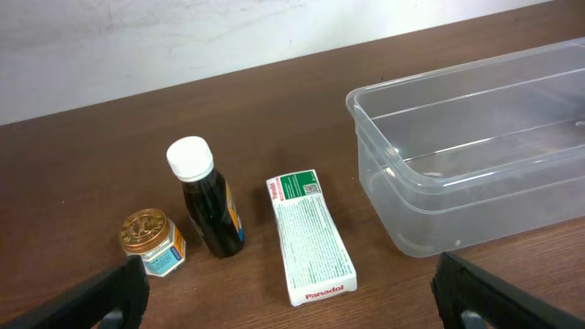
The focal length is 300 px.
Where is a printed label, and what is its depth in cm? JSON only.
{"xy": [232, 210], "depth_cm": 25.2}
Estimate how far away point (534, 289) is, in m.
0.217
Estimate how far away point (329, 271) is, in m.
0.219
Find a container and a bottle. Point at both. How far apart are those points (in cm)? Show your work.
Container: pixel (470, 128), depth: about 32.5 cm
Bottle: pixel (206, 187), depth: about 22.0 cm
Difference in the image plane: about 26.6 cm
Depth difference = 32.5 - 22.0 = 10.5 cm
Total distance = sqrt(difference in the image plane^2 + depth difference^2) = sqrt(26.6^2 + 10.5^2) = 28.6 cm
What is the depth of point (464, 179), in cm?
18.5
